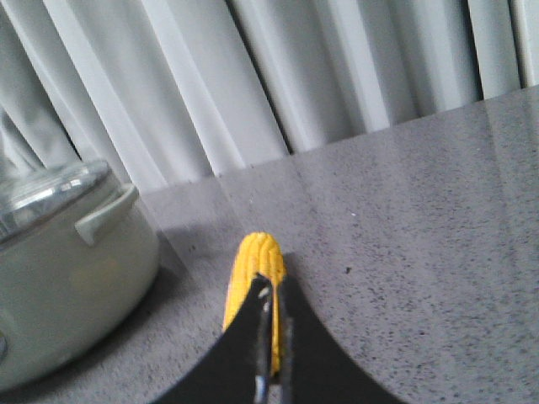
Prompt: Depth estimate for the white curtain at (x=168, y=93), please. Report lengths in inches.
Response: ~28.7 inches

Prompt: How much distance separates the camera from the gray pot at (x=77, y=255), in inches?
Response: ~14.3 inches

